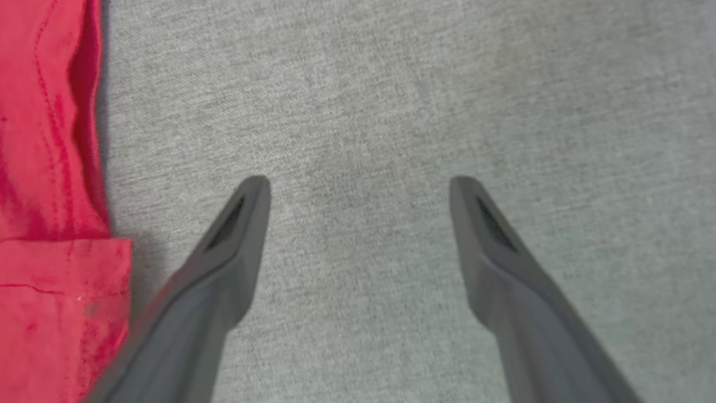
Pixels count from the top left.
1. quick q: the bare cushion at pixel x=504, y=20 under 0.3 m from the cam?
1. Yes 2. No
1
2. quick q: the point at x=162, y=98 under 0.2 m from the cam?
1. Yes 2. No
1
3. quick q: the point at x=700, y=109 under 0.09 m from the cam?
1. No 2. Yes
1
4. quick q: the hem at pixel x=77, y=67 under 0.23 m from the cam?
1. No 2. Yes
2
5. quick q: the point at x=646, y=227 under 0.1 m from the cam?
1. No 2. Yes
1
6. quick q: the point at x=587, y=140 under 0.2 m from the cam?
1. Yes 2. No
1
